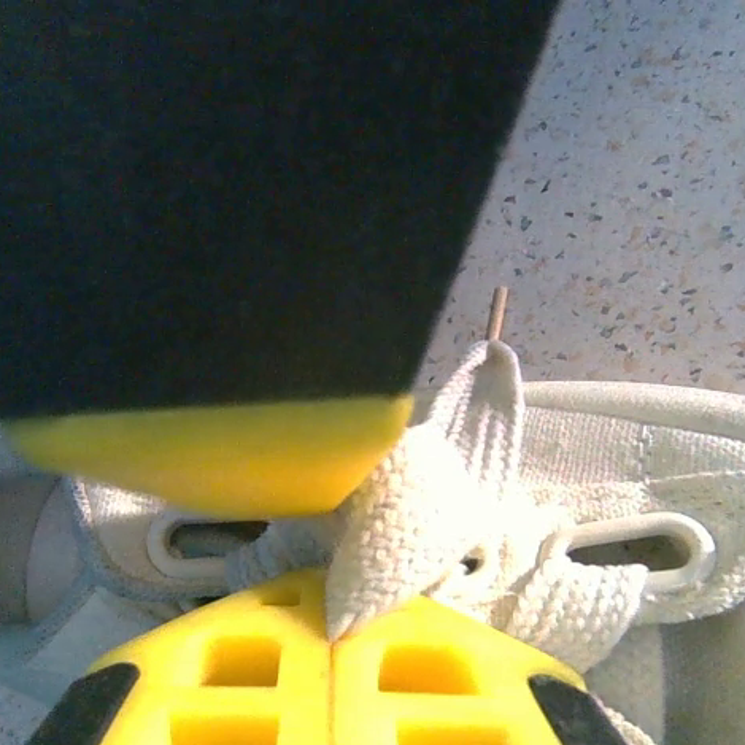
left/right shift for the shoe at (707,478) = Right 0.06 metres.
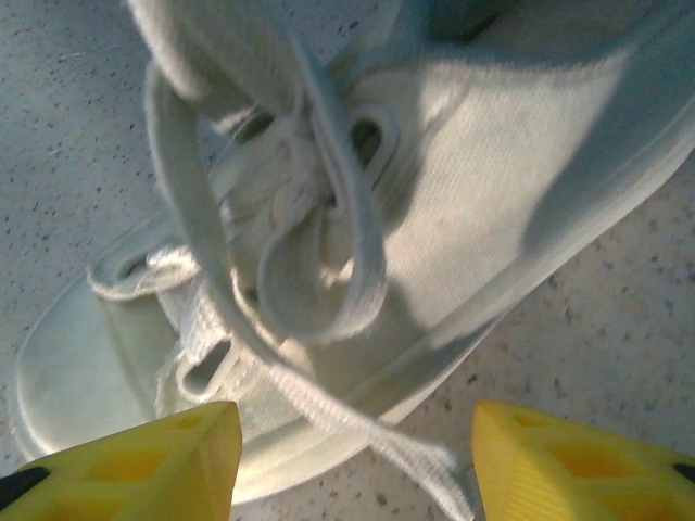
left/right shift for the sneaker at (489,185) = Right 0.03 metres.
